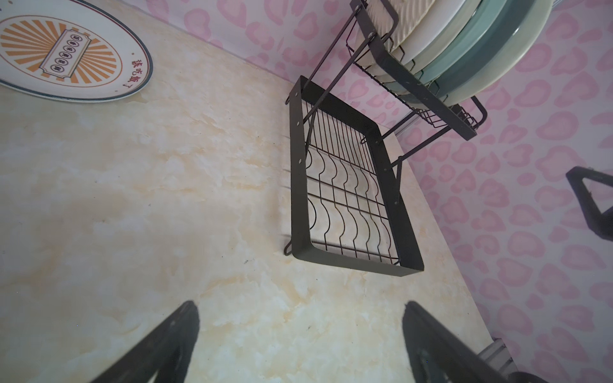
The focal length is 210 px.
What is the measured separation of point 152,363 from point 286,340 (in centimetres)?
26.6

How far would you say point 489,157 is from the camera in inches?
26.51

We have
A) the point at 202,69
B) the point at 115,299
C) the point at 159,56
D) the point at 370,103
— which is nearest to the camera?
the point at 115,299

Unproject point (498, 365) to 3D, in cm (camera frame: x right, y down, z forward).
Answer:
(49.8, 40.2, 52.9)

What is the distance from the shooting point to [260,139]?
44.2 cm

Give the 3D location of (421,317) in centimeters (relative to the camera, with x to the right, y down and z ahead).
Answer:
(4.7, 4.4, 8.1)

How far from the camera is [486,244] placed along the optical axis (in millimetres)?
653

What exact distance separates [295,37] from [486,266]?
82.8 centimetres

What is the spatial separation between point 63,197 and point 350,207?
445 millimetres

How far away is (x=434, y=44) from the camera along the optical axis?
276 millimetres

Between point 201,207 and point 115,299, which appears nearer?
point 115,299

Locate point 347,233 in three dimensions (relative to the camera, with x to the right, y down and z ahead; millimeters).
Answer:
(104, 82, 451)

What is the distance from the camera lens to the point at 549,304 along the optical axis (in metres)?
0.541

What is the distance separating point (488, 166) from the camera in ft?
2.207

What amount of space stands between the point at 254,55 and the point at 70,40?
0.362 m

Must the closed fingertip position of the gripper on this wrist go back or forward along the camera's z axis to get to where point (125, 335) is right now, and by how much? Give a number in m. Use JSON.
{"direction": "forward", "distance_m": 0.117}

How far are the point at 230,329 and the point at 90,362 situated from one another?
0.127 meters

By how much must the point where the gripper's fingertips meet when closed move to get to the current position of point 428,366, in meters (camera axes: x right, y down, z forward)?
(0.049, 0.009, -0.016)

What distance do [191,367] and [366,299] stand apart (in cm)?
29.4

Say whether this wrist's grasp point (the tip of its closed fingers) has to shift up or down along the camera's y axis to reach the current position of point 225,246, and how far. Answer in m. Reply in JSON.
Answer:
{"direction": "down", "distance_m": 0.022}

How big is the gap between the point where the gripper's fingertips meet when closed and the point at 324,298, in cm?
28.5

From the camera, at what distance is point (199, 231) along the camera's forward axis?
0.964ft

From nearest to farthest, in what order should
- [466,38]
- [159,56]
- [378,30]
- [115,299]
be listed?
1. [115,299]
2. [466,38]
3. [378,30]
4. [159,56]

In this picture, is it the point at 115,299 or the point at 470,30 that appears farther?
the point at 470,30

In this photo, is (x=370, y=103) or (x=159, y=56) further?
(x=370, y=103)

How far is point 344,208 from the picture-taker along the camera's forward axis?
0.481 m

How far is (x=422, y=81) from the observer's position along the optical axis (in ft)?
1.045
